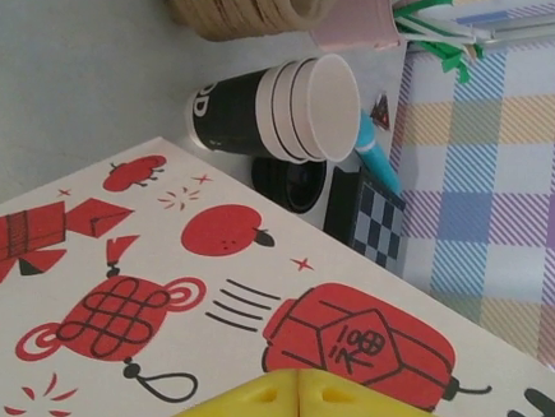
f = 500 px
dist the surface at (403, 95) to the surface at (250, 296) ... 882 millimeters
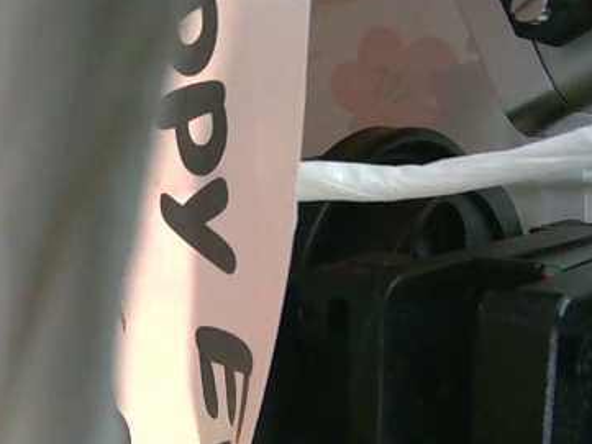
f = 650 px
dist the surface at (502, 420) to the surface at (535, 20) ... 62 millimeters
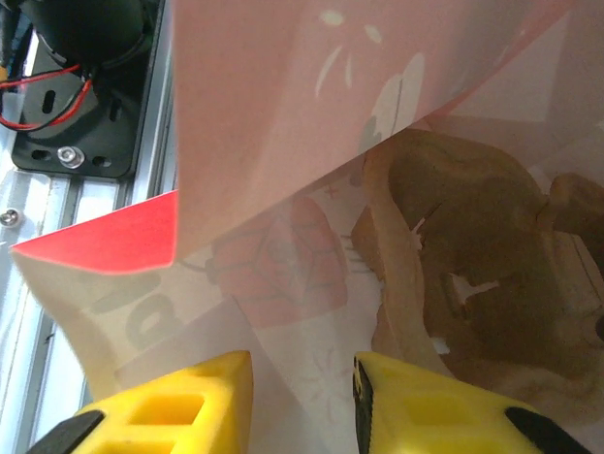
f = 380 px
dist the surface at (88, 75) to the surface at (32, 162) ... 64 millimeters
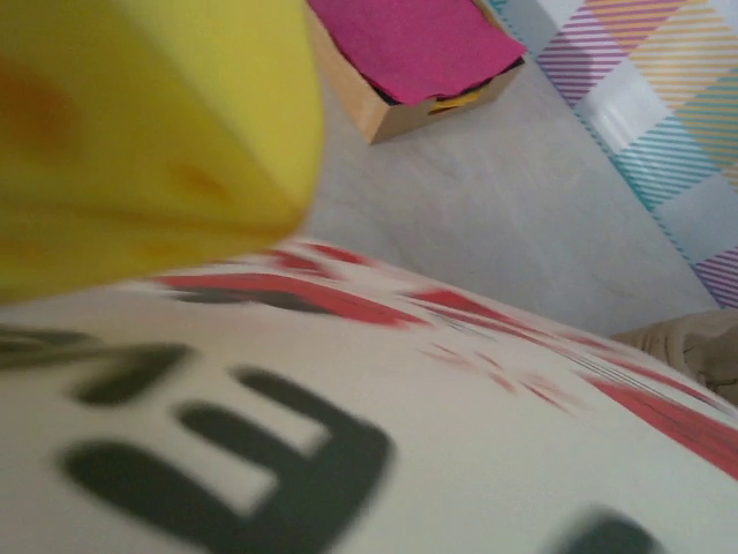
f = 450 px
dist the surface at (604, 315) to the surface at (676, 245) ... 198 millimeters
